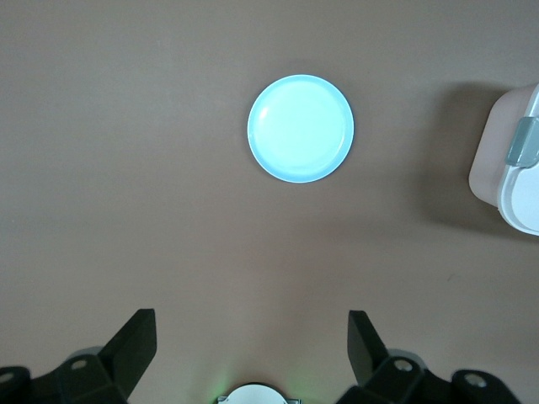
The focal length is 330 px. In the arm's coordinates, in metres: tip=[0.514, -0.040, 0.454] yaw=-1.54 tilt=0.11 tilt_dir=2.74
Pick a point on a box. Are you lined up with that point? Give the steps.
Box: at (515, 160)
Where the gripper would land: (278, 192)
Offset right in the picture ≈ 0.325 m
Offset up in the picture ≈ 0.064 m
Picture right, in the arm's axes = (cos(yaw), sin(yaw)) = (cos(-1.54), sin(-1.54)) = (0.031, -1.000)
Picture up, in the arm's axes = (-sin(yaw), cos(yaw)) = (1.000, 0.031)
Move = offset right · picture right + offset up · picture up = 0.325 · (0.031, -1.000) + 0.064 · (1.000, 0.031) = (0.074, -0.323) m
New position = tip + move = (0.514, -0.040) + (0.074, -0.323) = (0.588, -0.363) m
Distance to move = √(0.074² + (-0.323)²) = 0.331 m
Lined up (within 0.02 m)? 0.331 ≥ 0.02, so no
